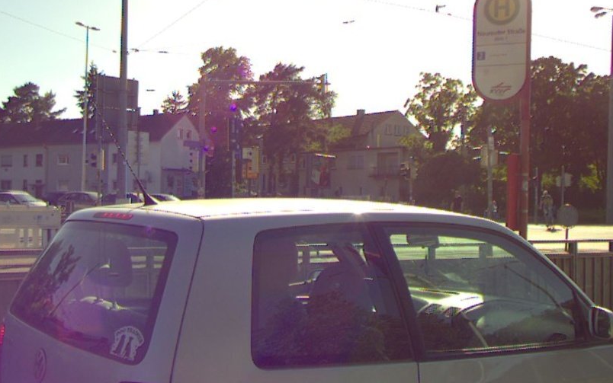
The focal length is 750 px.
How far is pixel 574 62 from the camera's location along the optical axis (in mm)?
81751

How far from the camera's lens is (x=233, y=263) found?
2.34 meters

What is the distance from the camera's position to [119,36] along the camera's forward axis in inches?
1233

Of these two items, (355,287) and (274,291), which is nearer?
(355,287)

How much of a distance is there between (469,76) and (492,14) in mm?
630

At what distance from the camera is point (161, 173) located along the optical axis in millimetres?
74267

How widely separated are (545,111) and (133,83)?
45.3 meters

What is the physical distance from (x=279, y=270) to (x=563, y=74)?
71.3 metres

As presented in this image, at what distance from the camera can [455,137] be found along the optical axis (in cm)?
7363

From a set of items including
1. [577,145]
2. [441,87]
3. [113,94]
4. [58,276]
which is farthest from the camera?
[441,87]

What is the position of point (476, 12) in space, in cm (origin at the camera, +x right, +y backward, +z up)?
(167, -809, 176)

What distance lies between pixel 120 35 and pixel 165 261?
101 feet

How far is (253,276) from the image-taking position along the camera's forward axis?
3153 millimetres

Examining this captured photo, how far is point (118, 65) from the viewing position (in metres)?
31.3

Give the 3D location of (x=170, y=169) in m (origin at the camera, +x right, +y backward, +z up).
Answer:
(-14.03, -75.74, 2.16)

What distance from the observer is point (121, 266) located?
9.33 ft

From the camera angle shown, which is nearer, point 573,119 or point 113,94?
point 113,94

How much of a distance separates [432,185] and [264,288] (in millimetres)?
73374

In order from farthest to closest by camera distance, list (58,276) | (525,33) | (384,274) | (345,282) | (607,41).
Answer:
(607,41)
(525,33)
(58,276)
(345,282)
(384,274)

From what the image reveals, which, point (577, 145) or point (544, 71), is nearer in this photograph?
point (577, 145)

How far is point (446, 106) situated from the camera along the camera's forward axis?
2973 inches

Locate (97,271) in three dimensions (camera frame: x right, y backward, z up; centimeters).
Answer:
(-79, -275, -29)

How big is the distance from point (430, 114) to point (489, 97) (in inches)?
2664
